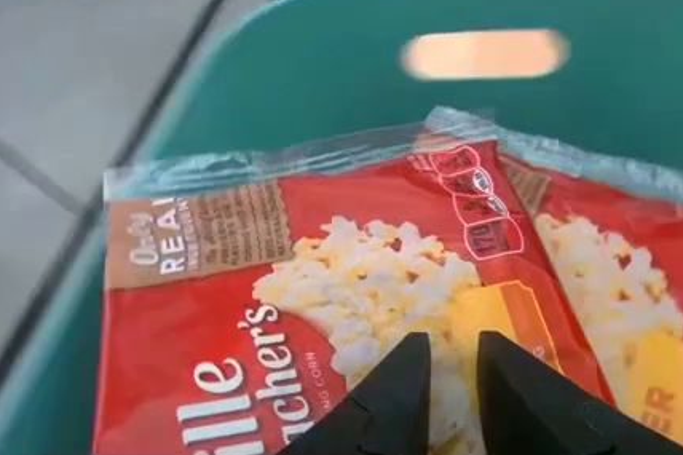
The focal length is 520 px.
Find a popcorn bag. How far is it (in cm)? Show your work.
Position in the image: (358, 243)
Opposite edges: (104, 325), (587, 346)
Size in the image = √((587 − 104)² + (346 − 325)²) = 483 px
Real size ≈ 10.3 cm
Distance from the camera = focal length × real size ÷ size in the image = 520 × 10.3 ÷ 483 = 11.1 cm
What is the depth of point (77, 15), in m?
2.170
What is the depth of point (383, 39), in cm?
20.3
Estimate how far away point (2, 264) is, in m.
1.477
